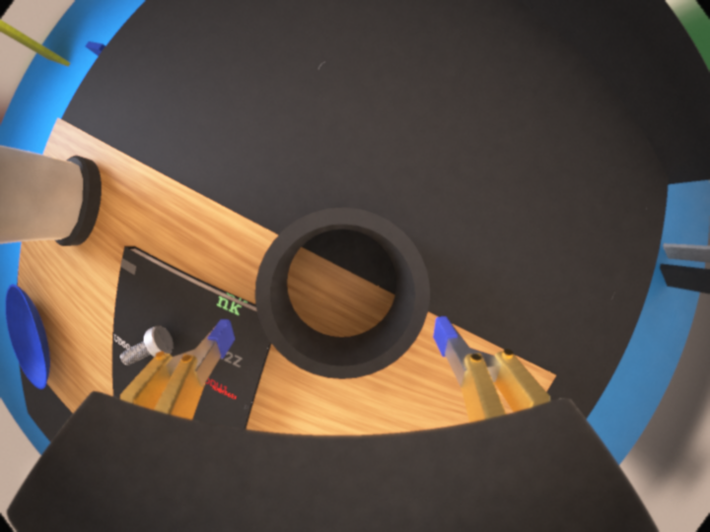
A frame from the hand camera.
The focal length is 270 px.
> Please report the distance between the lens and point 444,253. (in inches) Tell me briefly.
Point 444,253 sits 7.4 in from the camera.
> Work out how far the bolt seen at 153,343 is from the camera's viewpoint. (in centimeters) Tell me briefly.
In this image, the depth of the bolt seen at 153,343 is roughly 14.3 cm.
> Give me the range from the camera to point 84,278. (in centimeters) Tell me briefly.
The z-distance from the camera to point 84,278 is 17.0 cm.
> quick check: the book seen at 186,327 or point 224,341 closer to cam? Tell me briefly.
Depth-wise, of the book seen at 186,327 and point 224,341, the nearer is point 224,341.
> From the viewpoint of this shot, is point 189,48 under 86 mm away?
No.
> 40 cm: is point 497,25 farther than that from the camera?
No.
